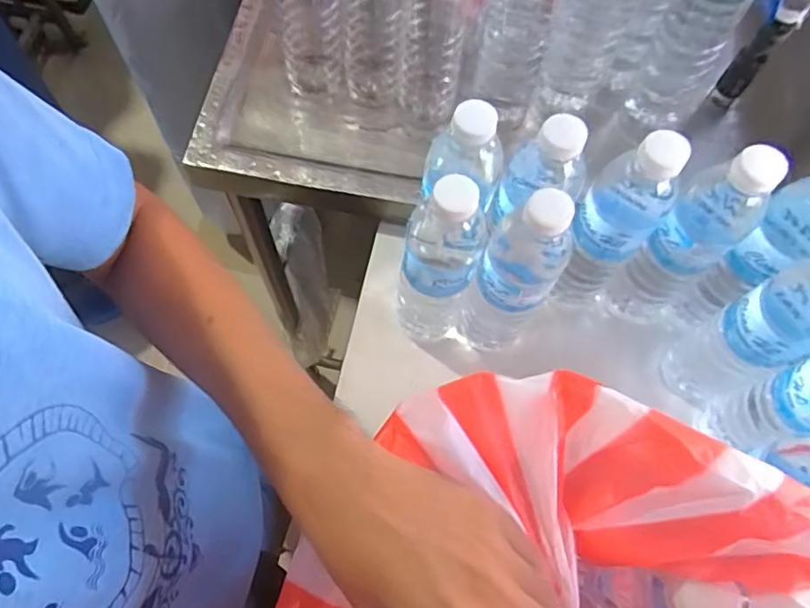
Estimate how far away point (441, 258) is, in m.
0.454
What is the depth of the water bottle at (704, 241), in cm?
47.4
